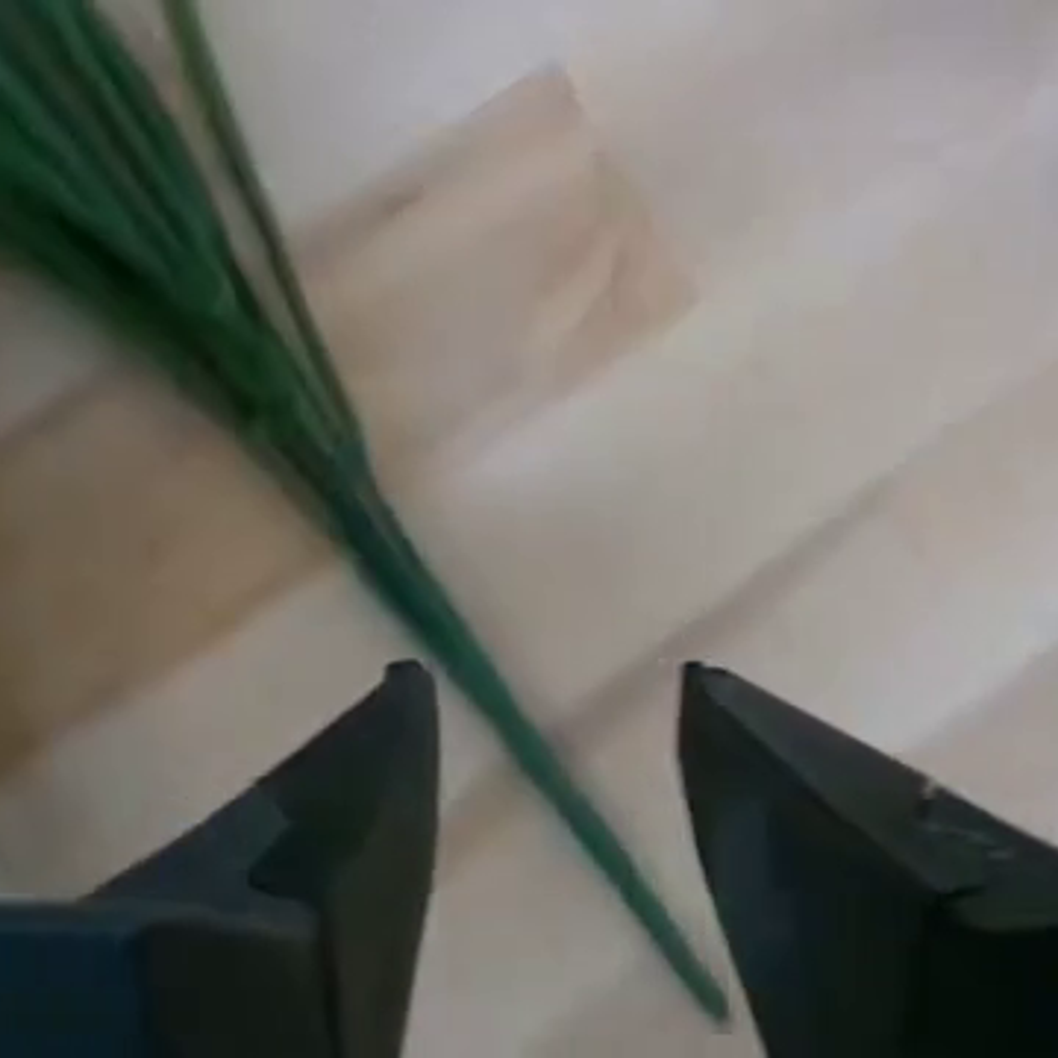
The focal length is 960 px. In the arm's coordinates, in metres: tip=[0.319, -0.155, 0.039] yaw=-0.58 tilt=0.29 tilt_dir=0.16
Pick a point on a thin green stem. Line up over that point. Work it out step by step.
Thin green stem: at (515, 727)
Going straight down, the gripper lands at: (481, 614)
Offset right in the image: about 0.006 m
Offset up in the image: about -0.019 m
Image right, in the arm's axes = (cos(yaw), sin(yaw)) = (cos(-0.58), sin(-0.58)) = (0.836, -0.548)
Image up, in the arm's axes = (-sin(yaw), cos(yaw)) = (0.548, 0.836)
Move = offset right * image right + offset up * image up = 0.006 * (0.836, -0.548) + (-0.019) * (0.548, 0.836) = (-0.005, -0.019) m
New position = tip + move = (0.319, -0.155) + (-0.005, -0.019) = (0.314, -0.174) m
Distance to move = sqrt((-0.005)^2 + (-0.019)^2) = 0.01965 m
Lined up already (within 0.02 m)? 0.01965 < 0.02, so yes
